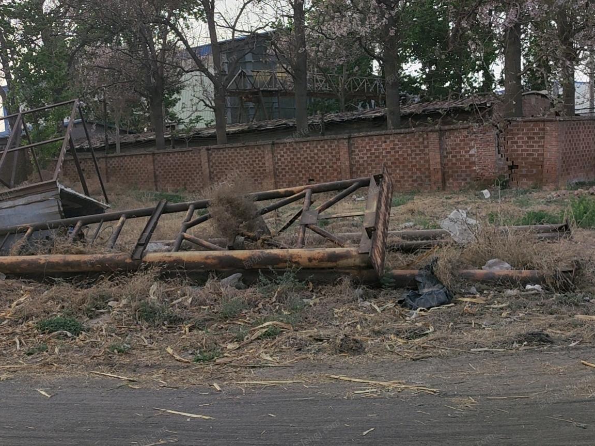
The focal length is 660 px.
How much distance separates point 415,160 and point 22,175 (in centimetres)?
1461

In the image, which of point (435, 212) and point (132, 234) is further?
point (435, 212)

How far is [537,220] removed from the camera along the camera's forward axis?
1202 cm

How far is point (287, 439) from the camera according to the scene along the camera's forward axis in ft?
12.2

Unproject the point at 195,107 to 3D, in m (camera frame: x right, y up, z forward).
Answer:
(-6.68, 7.58, 42.69)

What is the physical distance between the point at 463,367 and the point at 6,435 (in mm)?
3166

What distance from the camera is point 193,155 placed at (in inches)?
988

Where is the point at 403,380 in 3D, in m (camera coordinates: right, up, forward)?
(0.74, -1.10, 4.68)

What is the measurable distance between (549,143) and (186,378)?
1559 centimetres

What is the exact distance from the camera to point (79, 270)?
304 inches

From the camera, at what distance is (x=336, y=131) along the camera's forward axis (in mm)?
30384

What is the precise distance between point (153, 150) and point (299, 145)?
7400mm

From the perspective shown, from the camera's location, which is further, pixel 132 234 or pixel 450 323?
pixel 132 234

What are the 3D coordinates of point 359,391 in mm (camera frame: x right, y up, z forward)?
(415, -1133, 4490)

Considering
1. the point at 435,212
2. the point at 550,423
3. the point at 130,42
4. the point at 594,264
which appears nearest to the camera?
the point at 550,423

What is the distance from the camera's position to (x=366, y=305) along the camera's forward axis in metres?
6.67

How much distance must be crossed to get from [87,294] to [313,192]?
302 cm

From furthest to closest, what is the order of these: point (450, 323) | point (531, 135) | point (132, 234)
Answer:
point (531, 135) > point (132, 234) > point (450, 323)

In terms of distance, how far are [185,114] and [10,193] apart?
3741 cm

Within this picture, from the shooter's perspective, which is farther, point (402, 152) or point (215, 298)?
point (402, 152)

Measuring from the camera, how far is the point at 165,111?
34977mm

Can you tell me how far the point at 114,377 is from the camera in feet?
16.3

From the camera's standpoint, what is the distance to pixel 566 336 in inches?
221
